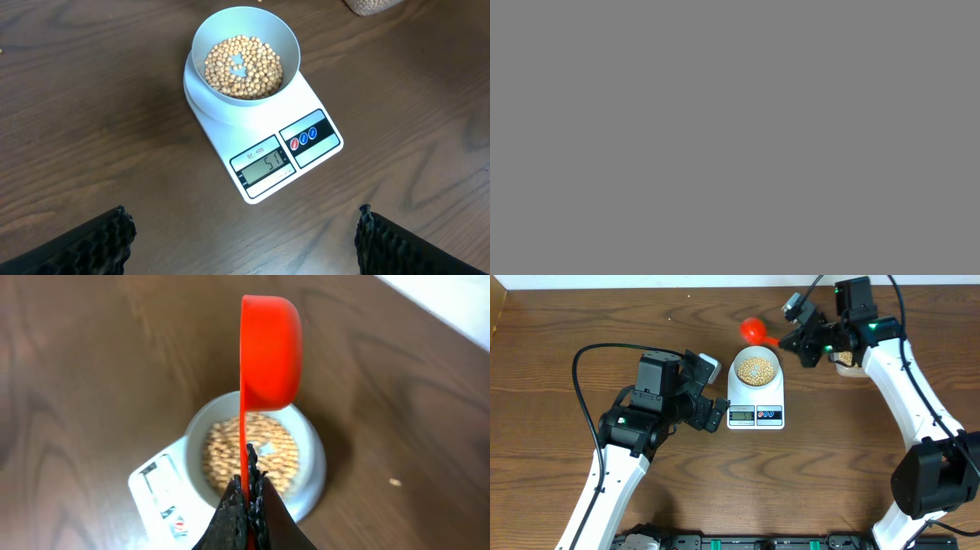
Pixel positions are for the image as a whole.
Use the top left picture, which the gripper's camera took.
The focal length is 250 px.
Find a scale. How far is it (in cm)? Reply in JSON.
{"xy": [264, 130], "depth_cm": 31.2}
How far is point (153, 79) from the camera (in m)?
0.340
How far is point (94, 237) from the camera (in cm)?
7.7
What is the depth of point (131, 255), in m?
0.281
